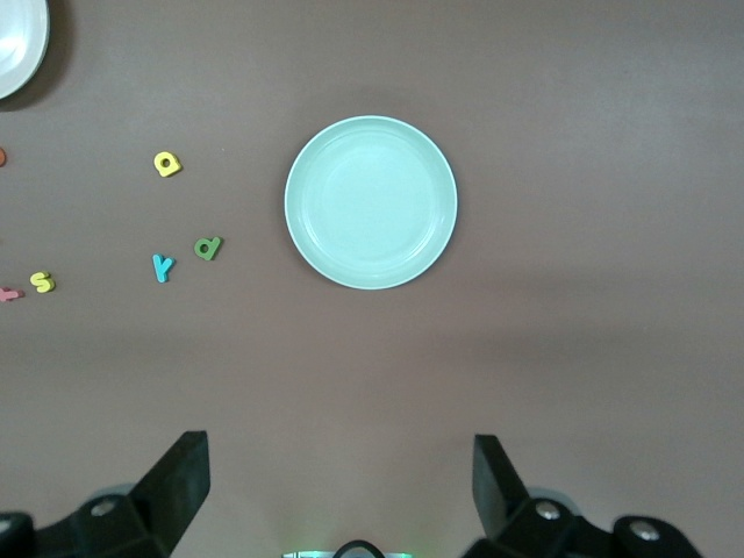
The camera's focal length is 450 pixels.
Along its own axes, the gripper should go toward the blue plate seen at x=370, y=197 by 0.9 centimetres to the right and 11.5 centimetres up.
Moving straight along its axis, the tool tip reaches the level of the blue plate after 38.8 centimetres.
